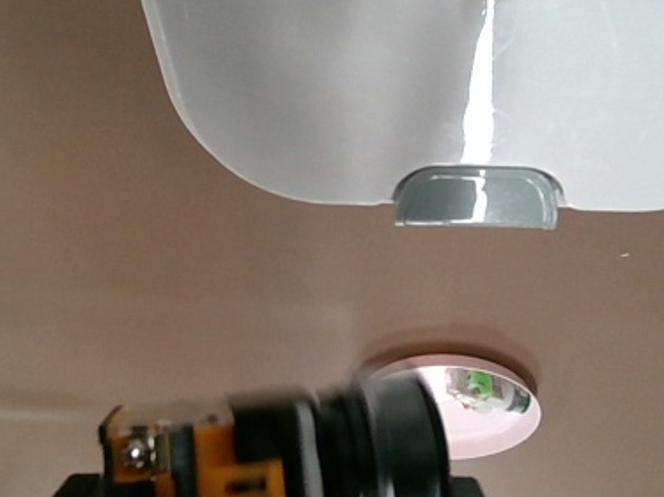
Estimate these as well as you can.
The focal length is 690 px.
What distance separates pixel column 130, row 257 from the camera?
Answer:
0.563 m
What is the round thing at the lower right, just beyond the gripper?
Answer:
It is a pale pink round container, like a bowl or cup, with something partly green inside.
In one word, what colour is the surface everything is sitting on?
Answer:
Brown
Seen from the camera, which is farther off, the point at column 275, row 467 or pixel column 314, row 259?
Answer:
pixel column 314, row 259
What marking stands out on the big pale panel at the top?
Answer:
A bright white streak of glare
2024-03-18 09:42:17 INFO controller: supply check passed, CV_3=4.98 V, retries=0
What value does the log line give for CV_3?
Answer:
The log line gives CV_3 as 4.98 V.
